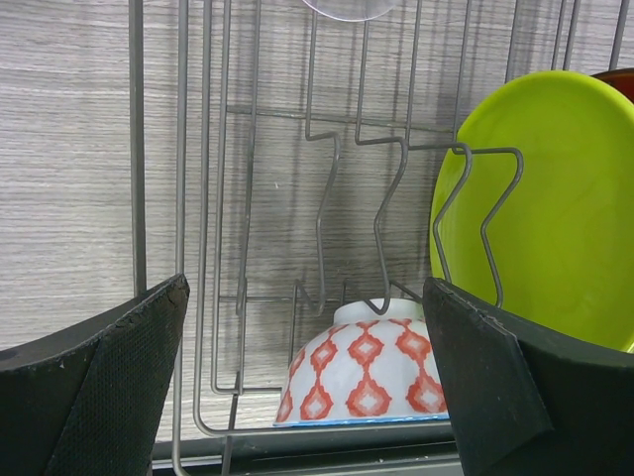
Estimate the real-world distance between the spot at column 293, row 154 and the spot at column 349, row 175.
About 38 millimetres
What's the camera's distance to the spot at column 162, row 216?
About 233 millimetres
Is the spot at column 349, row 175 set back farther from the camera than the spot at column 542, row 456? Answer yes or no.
Yes
